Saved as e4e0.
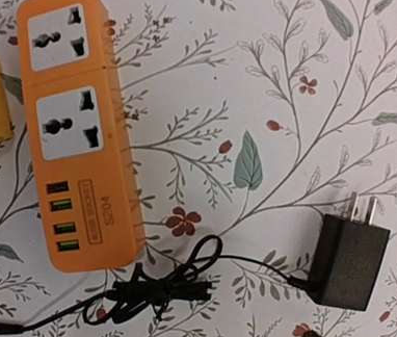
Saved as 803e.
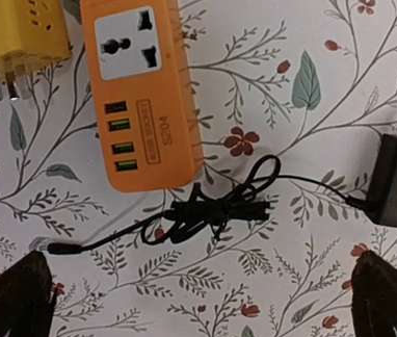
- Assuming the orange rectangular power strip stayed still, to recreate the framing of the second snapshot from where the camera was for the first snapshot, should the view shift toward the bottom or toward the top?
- Toward the bottom.
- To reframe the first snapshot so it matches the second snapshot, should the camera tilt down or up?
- Down.
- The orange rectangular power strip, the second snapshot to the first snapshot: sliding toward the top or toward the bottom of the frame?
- Toward the bottom.
